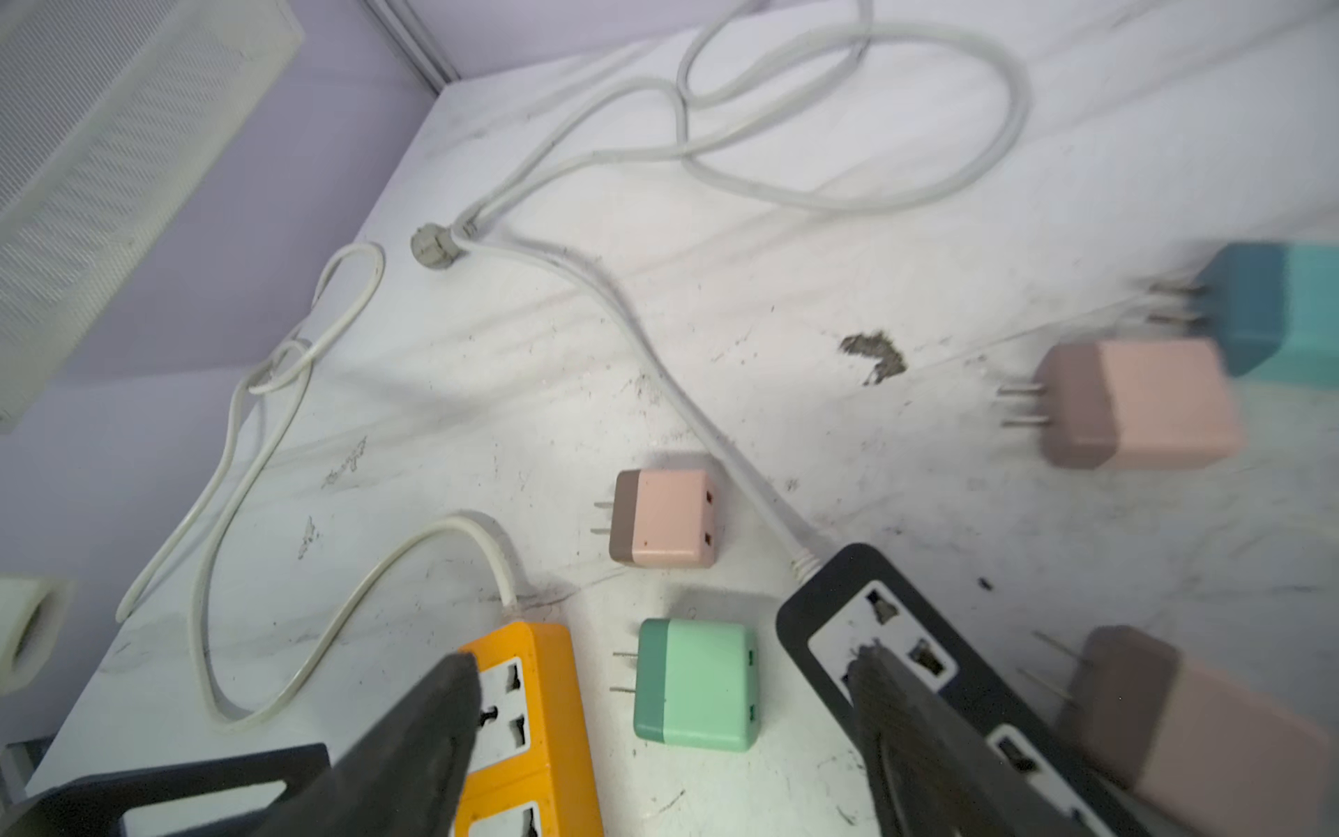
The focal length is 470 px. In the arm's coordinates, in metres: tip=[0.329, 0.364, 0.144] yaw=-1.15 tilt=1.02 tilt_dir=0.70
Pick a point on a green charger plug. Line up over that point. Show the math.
Green charger plug: pixel (694, 707)
Going straight down, the gripper lands at: (781, 674)
Offset right in the picture: about -0.029 m
Offset up in the picture: about -0.010 m
Picture right, in the arm's axes = (cos(yaw), sin(yaw)) = (cos(-1.15), sin(-1.15)) = (0.408, -0.913)
Picture up, in the arm's axes = (-sin(yaw), cos(yaw)) = (0.913, 0.408)
Move = offset right * picture right + offset up * picture up = -0.029 * (0.408, -0.913) + (-0.010) * (0.913, 0.408) = (-0.021, 0.022) m
Goal = tip + move = (0.329, 0.364) + (-0.021, 0.022) = (0.308, 0.386) m
Length of the move = sqrt((-0.021)^2 + 0.022^2) = 0.030 m
Lined up already (within 0.02 m)? 0.030 >= 0.02, so no
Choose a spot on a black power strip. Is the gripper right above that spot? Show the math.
Black power strip: pixel (853, 605)
Going straight down, the gripper lands at: (781, 674)
Offset right in the picture: about 0.034 m
Offset up in the picture: about 0.020 m
Picture right, in the arm's axes = (cos(yaw), sin(yaw)) = (cos(-1.15), sin(-1.15)) = (0.408, -0.913)
Picture up, in the arm's axes = (-sin(yaw), cos(yaw)) = (0.913, 0.408)
Move = offset right * picture right + offset up * picture up = 0.034 * (0.408, -0.913) + 0.020 * (0.913, 0.408) = (0.032, -0.023) m
Goal = tip + move = (0.329, 0.364) + (0.032, -0.023) = (0.361, 0.341) m
Length of the move = sqrt(0.032^2 + (-0.023)^2) = 0.039 m
Lined up (within 0.02 m)? 0.039 >= 0.02, so no
